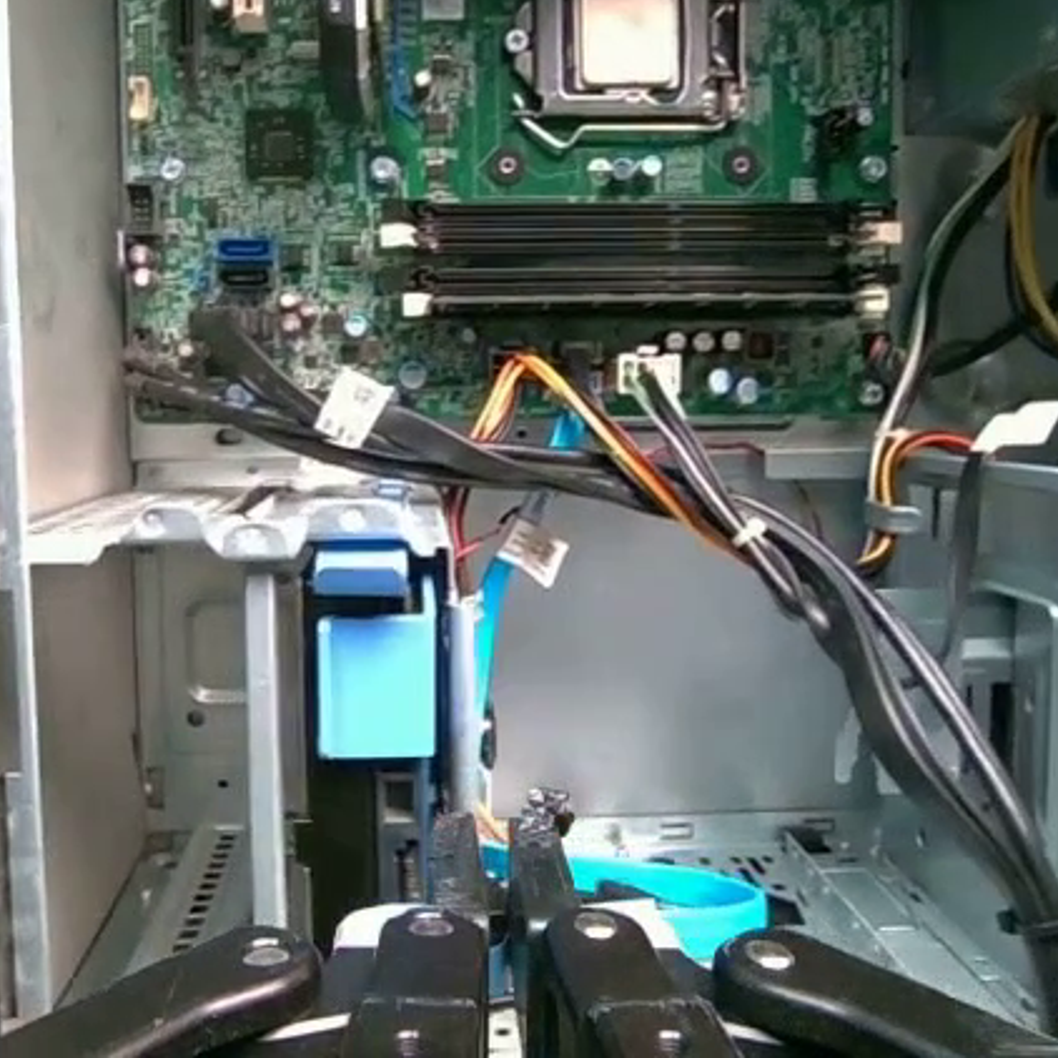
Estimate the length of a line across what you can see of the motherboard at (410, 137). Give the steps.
True size: about 24.2 cm
Opposite edges: (129, 137), (891, 137)
Size in the image = 891 - 129 = 762 px
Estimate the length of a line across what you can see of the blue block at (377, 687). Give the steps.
True size: about 2.6 cm
Opposite edges: (377, 618), (377, 758)
Size in the image = 758 - 618 = 140 px
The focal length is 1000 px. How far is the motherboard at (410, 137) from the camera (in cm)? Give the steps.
Depth = focal length * true size / size in the image = 1000 * 24.2 / 762 = 31.8 cm
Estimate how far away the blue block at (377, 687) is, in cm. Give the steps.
Depth = focal length * true size / size in the image = 1000 * 2.6 / 140 = 18.6 cm
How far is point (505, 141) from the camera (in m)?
0.312
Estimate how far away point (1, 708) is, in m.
0.167
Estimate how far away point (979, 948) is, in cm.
27.7
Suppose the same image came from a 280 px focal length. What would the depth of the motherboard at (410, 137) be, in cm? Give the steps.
Depth = focal length * true size / size in the image = 280 * 24.2 / 762 = 8.9 cm
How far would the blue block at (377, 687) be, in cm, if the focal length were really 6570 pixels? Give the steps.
Depth = focal length * true size / size in the image = 6570 * 2.6 / 140 = 122.0 cm
